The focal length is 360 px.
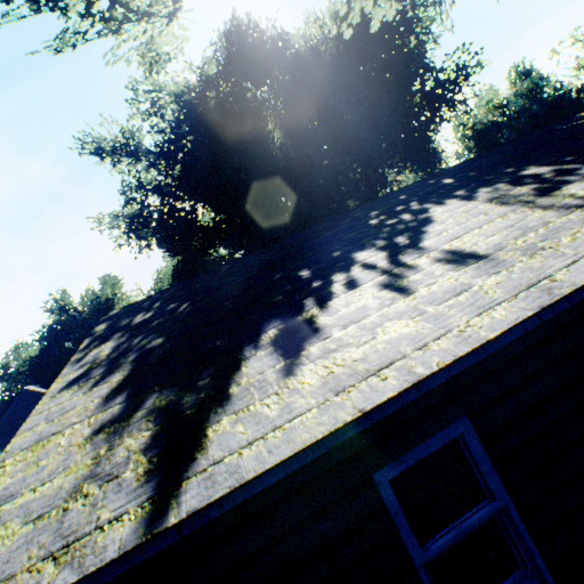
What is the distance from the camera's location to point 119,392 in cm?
339

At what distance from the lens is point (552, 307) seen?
94.6 inches

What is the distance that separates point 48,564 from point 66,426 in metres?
1.59

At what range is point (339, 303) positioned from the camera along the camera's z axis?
349 centimetres

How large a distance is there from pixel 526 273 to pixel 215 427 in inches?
95.6

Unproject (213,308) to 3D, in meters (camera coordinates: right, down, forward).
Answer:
(-1.08, 0.22, 5.01)

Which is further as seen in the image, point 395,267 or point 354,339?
point 395,267

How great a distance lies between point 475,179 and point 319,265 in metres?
3.98

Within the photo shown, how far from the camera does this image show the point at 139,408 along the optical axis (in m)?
2.93

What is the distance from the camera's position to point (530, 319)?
7.74 ft

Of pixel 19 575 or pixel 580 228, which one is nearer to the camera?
pixel 19 575

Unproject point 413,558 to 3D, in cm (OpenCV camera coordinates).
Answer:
(99, 218, 322)

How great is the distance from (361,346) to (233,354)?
1226 millimetres

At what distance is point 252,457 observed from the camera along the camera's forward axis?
6.33 ft

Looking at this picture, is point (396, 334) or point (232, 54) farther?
point (232, 54)

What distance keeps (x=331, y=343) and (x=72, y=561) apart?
188cm

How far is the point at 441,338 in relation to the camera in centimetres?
233

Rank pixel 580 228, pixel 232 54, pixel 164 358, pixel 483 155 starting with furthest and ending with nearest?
pixel 232 54, pixel 483 155, pixel 164 358, pixel 580 228

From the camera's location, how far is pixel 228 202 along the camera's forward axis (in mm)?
22980

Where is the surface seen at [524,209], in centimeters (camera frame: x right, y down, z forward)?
(260, -94, 414)

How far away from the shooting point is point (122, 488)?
6.80 ft

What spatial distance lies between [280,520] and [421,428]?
1.44 m

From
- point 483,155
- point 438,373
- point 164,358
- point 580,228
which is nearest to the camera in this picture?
point 438,373
